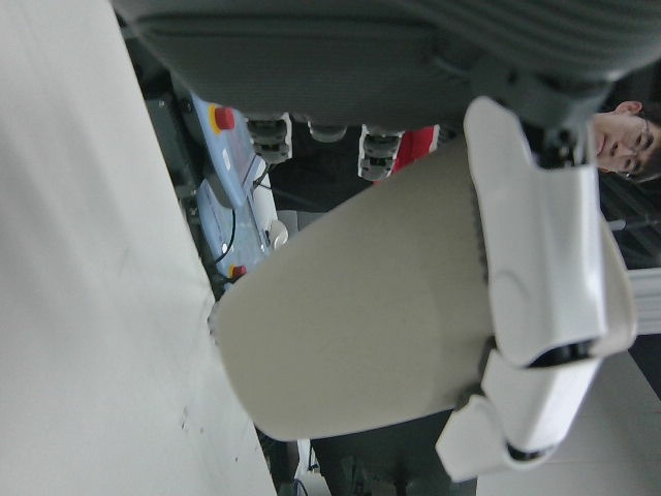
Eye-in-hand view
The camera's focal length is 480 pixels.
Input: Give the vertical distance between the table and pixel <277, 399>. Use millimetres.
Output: 169
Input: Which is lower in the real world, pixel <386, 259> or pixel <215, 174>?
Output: pixel <215, 174>
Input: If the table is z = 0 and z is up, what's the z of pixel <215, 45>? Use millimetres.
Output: 179
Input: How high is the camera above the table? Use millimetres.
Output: 203
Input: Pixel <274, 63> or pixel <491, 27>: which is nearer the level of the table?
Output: pixel <274, 63>
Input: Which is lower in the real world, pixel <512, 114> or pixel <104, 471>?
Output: pixel <104, 471>
